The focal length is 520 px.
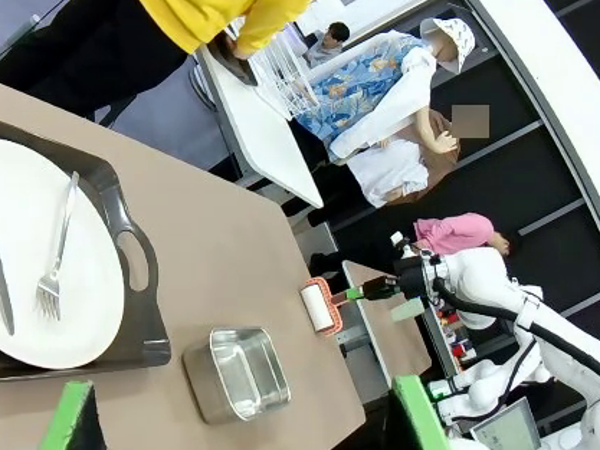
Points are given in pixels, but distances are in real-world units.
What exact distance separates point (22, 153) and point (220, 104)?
939 mm

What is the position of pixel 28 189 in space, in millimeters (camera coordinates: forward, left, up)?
(511, 292, 42)

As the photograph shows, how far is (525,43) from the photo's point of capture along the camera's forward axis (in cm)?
463.1

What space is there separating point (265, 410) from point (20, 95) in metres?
0.540

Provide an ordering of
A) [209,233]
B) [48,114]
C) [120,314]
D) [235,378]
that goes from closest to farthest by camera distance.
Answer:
1. [120,314]
2. [48,114]
3. [235,378]
4. [209,233]

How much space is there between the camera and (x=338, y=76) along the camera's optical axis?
2.293 metres

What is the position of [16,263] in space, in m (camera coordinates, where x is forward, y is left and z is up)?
(0.455, 0.274, -0.036)

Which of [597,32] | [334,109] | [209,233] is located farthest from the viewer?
[597,32]

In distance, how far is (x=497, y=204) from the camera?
4743 millimetres

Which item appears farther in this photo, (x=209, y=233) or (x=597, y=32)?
(x=597, y=32)

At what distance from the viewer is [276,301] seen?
3.394 feet

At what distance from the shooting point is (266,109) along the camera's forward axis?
5.771 ft

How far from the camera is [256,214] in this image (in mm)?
1165

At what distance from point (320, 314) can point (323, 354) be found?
0.296ft

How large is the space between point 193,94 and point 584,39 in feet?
12.249

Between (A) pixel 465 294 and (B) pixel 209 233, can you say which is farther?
(A) pixel 465 294

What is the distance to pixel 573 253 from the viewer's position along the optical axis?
14.267 feet

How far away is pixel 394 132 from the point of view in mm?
2252

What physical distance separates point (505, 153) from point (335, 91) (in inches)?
123.47

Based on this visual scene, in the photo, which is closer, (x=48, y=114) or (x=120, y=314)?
(x=120, y=314)

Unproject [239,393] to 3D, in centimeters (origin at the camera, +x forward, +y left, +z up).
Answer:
(73.7, 8.6, -24.7)

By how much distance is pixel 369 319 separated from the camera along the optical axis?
217.4cm

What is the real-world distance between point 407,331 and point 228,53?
70.21 inches
